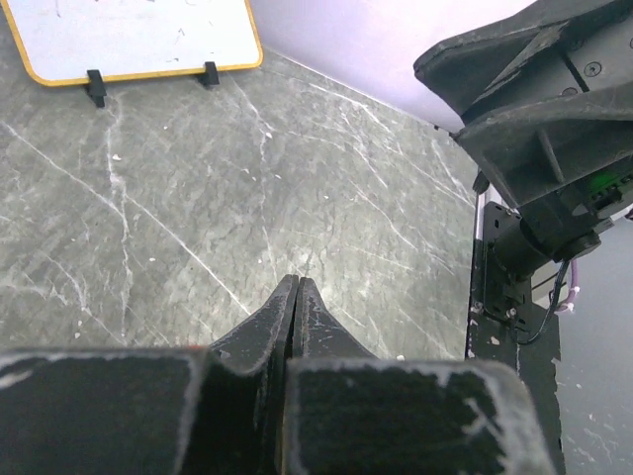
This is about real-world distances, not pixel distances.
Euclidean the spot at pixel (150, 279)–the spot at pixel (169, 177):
132 mm
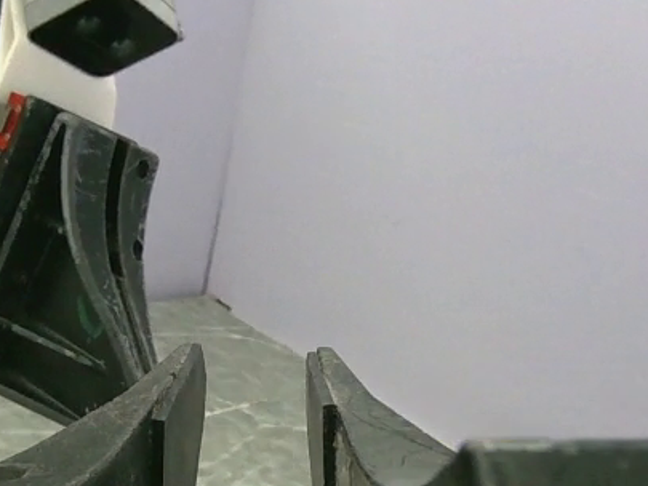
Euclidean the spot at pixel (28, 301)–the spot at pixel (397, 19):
629 mm
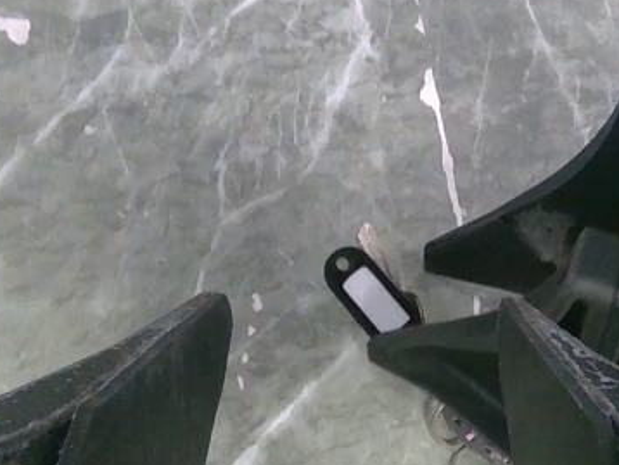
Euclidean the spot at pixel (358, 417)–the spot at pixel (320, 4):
186 mm
